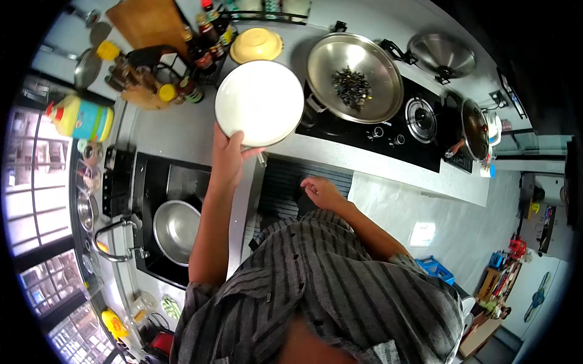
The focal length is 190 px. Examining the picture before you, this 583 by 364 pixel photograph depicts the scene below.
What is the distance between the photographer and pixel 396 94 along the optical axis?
20.96 inches

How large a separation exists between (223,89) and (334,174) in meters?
1.25

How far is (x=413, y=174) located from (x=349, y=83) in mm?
489

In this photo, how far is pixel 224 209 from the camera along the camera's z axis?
0.34 m

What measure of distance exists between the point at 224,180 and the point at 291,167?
1.15m

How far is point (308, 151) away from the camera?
666mm

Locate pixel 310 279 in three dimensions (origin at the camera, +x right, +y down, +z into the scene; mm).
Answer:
(26, 149, 265)

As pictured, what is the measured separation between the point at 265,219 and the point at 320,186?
97.1cm

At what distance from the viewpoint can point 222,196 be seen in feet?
1.07

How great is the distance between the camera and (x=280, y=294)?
0.835 ft

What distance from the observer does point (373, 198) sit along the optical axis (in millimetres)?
1524

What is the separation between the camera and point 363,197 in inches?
59.53

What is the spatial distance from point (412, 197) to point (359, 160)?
4.183 ft

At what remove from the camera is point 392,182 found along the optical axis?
150.1 cm

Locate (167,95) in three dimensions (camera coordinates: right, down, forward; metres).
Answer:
(-0.458, -0.324, 0.509)

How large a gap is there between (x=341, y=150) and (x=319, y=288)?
0.53 meters

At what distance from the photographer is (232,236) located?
657 millimetres

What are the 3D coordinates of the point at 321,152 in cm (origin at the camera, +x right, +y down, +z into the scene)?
(10.2, -11.3, 66.4)
